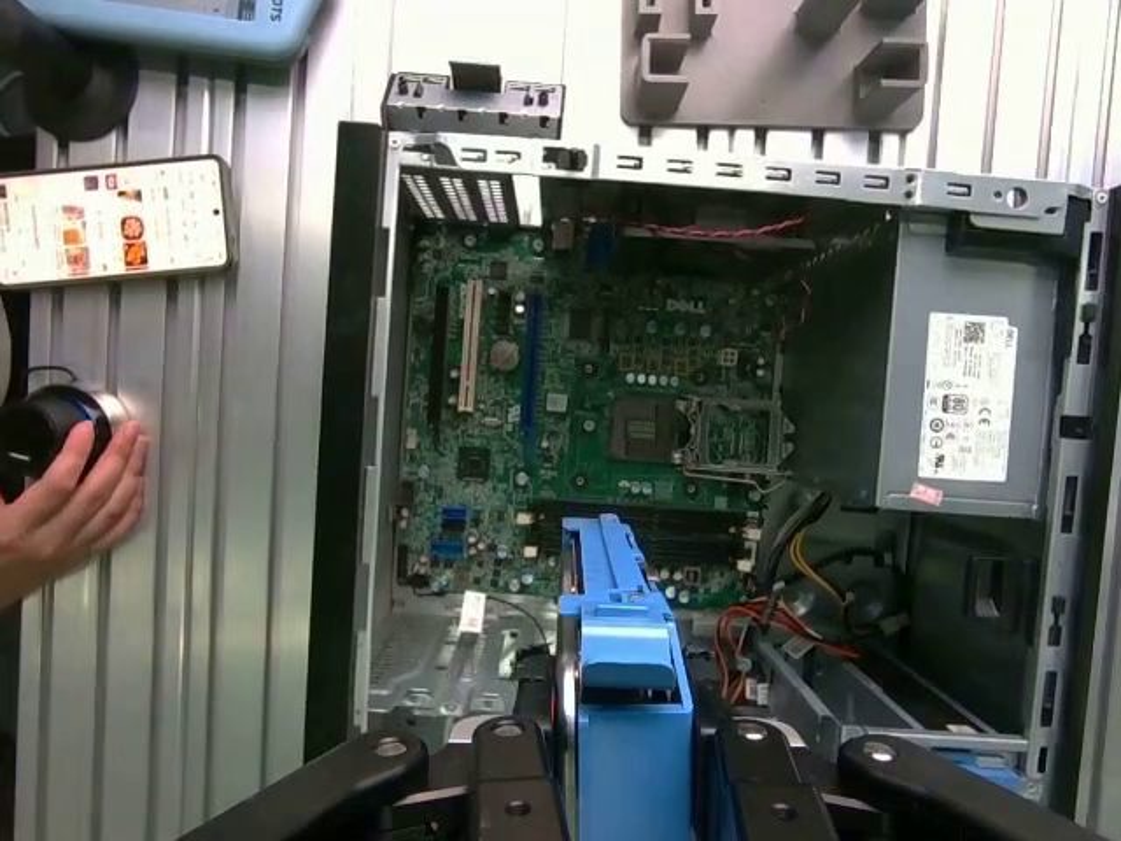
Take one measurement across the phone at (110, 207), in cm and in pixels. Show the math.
Physical size ~ 7.4 cm
Edge pixels: (107, 166), (117, 276)
Size in the image = sqrt((117 - 107)**2 + (276 - 166)**2) = 110 px
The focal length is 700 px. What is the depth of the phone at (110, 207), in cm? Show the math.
Depth = focal length * physical size / size in the image = 700 * 7.4 / 110 = 47.1 cm
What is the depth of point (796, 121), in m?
0.468
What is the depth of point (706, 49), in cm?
46.4
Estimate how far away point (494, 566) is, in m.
0.468
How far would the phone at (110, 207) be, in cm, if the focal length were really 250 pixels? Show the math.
Depth = focal length * physical size / size in the image = 250 * 7.4 / 110 = 16.8 cm
